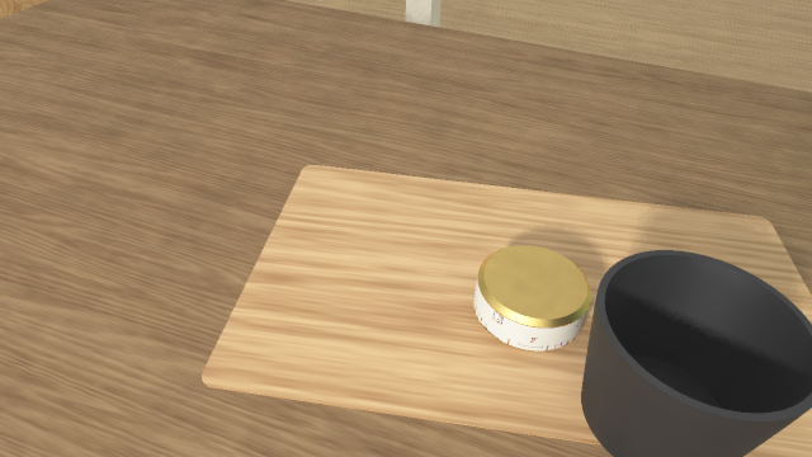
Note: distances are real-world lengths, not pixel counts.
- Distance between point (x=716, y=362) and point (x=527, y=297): 13 cm
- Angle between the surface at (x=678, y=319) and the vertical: 8 degrees
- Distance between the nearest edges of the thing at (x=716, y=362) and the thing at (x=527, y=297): 2 cm
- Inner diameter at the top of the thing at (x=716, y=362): 11 cm
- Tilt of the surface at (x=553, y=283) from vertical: 90 degrees
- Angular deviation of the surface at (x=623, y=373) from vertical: 7 degrees
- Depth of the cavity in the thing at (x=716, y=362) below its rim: 9 cm
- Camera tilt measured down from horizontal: 40 degrees
